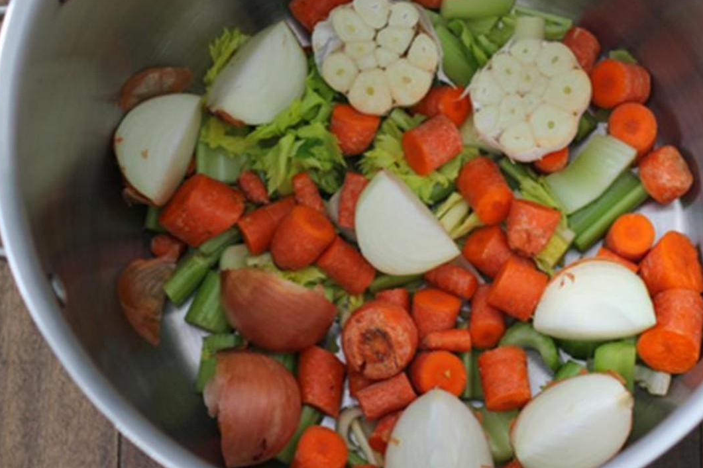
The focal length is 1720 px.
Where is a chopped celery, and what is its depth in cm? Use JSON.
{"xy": [590, 172], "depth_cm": 102.5}
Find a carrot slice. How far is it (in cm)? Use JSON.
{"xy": [674, 331], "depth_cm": 96.7}
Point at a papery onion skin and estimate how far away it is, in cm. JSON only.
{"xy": [275, 309], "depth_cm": 97.4}
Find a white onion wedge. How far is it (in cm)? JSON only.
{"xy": [158, 143], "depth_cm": 99.4}
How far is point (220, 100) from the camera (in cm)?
100.9
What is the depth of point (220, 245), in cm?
102.0
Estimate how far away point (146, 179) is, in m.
0.99
